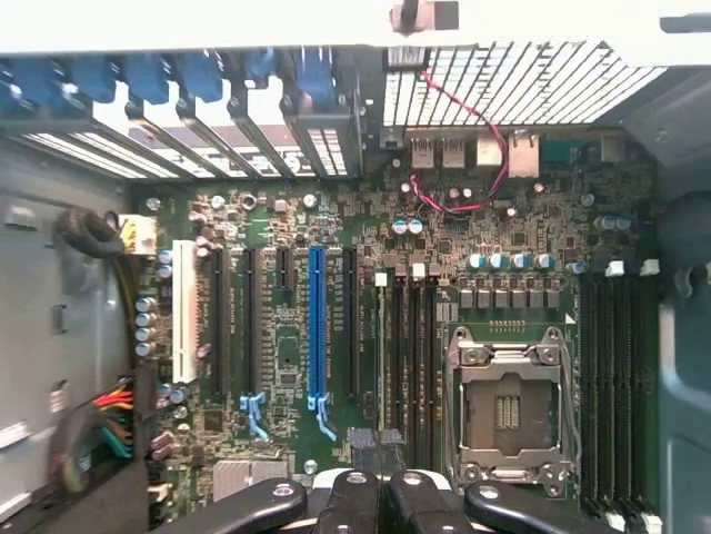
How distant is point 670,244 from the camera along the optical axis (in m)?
0.255

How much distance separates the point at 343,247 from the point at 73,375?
16.5 cm

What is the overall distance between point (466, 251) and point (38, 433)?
0.245 m

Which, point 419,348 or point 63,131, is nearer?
point 63,131

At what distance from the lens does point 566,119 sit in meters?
0.227

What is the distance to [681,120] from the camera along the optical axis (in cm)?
18.8

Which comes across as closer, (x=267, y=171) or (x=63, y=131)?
(x=63, y=131)

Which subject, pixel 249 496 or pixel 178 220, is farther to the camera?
pixel 178 220

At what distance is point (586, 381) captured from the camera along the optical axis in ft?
0.867

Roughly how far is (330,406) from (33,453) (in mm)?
152

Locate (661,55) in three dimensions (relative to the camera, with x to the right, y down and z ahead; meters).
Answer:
(0.096, -0.068, 0.135)

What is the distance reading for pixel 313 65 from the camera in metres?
0.151

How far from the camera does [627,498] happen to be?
0.260 metres

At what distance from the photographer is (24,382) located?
19.8 centimetres

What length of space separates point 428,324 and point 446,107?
12.6 centimetres

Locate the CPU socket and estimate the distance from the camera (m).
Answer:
(510, 406), 0.266 m

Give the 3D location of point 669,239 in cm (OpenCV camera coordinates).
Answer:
(18.6, -1.9, 25.6)

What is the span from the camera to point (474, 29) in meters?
0.123
